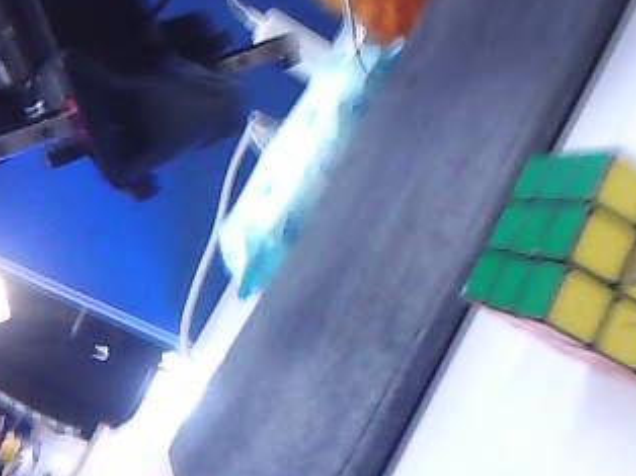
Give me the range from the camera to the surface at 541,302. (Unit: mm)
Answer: 264 millimetres.
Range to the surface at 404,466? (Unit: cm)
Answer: 42.3 centimetres.
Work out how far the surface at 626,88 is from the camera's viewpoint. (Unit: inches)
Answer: 16.0 inches.
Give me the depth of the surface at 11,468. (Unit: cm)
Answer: 551.4 centimetres.
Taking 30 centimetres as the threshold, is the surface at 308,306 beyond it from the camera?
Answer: Yes.
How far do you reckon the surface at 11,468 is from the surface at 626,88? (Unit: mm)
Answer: 5592 millimetres.
